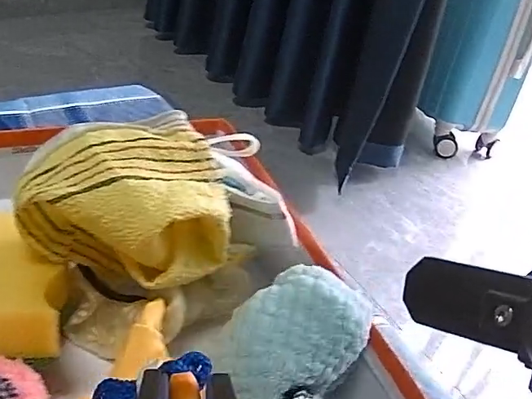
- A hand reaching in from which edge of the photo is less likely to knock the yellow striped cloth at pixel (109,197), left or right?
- right
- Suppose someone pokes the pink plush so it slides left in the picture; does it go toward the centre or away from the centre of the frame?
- away from the centre
